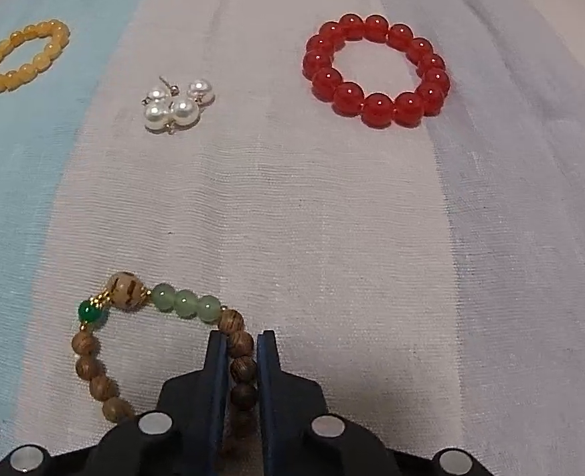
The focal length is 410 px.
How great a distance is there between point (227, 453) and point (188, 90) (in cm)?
14.1

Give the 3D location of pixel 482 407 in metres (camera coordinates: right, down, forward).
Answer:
(0.064, 0.055, 0.117)

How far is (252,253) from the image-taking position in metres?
0.137

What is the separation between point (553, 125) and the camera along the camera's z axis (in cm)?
17.8

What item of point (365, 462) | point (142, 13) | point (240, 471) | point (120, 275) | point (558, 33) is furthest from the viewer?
point (558, 33)

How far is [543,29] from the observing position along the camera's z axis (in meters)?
0.227

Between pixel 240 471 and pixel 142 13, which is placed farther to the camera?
pixel 142 13

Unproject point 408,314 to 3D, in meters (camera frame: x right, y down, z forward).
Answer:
(0.038, 0.025, 0.131)

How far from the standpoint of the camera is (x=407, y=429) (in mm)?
114

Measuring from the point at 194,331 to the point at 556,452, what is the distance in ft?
0.441

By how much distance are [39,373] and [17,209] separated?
70 mm

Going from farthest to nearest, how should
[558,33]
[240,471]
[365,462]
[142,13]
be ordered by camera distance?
[558,33] → [142,13] → [240,471] → [365,462]

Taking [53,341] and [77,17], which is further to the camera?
[77,17]

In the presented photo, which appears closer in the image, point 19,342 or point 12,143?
point 19,342

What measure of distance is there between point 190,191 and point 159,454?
99 millimetres

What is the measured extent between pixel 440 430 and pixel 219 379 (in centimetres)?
7.2

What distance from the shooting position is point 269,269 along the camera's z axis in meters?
0.135

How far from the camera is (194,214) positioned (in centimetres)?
14.3

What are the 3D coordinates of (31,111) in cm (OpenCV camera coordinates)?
(-12.6, -6.3, 16.6)

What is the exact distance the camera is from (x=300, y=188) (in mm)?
151

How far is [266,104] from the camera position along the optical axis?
6.69 inches

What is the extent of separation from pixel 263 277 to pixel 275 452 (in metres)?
0.068

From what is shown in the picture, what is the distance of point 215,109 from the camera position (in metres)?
0.167
